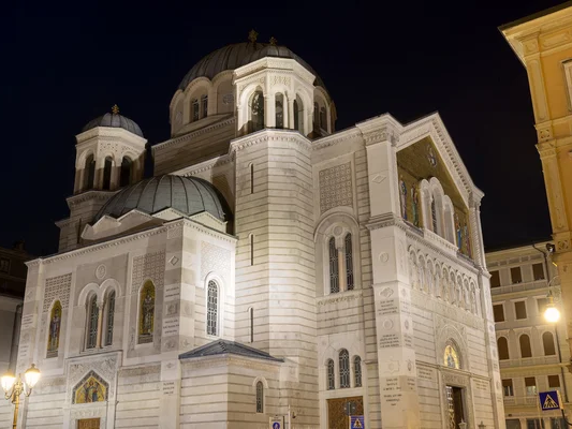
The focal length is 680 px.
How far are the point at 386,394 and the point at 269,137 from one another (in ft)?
41.7

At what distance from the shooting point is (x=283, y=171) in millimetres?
31071

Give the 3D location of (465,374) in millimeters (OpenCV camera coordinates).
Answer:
(8627, 7722, 32429)

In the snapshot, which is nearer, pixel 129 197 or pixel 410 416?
pixel 410 416

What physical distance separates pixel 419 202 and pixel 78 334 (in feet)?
55.5

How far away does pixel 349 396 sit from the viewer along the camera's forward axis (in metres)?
28.0

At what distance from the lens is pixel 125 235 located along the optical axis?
3046 centimetres

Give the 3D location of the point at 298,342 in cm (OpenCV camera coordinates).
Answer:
(54, 541, 2854)

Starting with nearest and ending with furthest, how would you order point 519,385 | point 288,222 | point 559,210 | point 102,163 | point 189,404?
1. point 559,210
2. point 189,404
3. point 288,222
4. point 102,163
5. point 519,385

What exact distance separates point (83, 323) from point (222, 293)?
670 cm

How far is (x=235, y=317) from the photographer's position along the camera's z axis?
97.4 feet

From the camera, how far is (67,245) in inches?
1548

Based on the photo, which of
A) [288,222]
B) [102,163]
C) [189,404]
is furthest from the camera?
[102,163]

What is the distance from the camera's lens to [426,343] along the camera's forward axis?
29307 mm

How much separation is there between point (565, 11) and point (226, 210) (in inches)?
696

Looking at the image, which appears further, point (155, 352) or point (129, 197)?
point (129, 197)

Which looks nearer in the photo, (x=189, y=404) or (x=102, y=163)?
(x=189, y=404)

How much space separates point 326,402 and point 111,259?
37.9 feet

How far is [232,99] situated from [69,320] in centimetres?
1571

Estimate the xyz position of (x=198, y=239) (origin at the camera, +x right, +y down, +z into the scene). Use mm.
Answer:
(-3747, 1074, 28924)

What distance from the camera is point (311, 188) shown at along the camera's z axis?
32076mm

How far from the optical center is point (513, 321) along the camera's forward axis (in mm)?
50049

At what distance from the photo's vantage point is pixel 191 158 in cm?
3915
